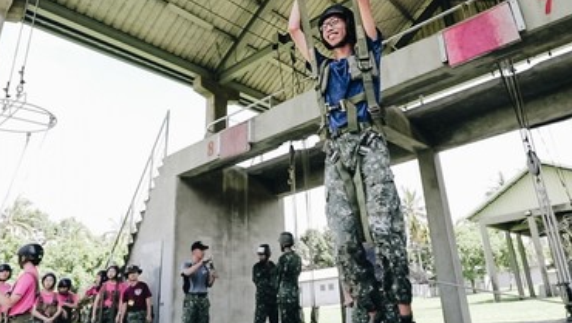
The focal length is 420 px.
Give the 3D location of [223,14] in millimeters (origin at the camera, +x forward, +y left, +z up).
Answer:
(11928, 1768, 4223)

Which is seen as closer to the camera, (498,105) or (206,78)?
(498,105)

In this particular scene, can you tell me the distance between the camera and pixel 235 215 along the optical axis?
406 inches

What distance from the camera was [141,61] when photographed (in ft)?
40.0

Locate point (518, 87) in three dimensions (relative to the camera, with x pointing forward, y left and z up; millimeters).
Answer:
(6630, -3888, 1236)

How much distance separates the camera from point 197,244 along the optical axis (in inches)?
293

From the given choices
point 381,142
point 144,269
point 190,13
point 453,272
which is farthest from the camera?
point 190,13

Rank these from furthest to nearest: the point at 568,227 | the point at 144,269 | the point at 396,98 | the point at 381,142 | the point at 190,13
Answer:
the point at 568,227
the point at 190,13
the point at 144,269
the point at 396,98
the point at 381,142

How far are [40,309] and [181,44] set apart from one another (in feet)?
24.0

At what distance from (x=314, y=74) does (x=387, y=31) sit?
13.1 meters

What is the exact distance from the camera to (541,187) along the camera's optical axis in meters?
4.91

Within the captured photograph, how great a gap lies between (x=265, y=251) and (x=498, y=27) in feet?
16.8

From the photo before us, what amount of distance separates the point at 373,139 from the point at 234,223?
26.6ft

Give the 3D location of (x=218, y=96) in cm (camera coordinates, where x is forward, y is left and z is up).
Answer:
(1321, 207, 205)

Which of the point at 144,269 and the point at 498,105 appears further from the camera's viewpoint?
the point at 144,269

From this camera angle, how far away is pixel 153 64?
491 inches

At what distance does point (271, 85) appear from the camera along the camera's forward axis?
14.6 meters

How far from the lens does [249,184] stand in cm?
1085

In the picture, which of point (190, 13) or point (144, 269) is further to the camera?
point (190, 13)

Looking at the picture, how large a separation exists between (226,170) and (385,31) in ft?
26.5

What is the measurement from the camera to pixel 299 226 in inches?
325

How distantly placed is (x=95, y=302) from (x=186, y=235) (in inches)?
82.5

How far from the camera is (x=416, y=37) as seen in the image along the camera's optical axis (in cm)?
1533
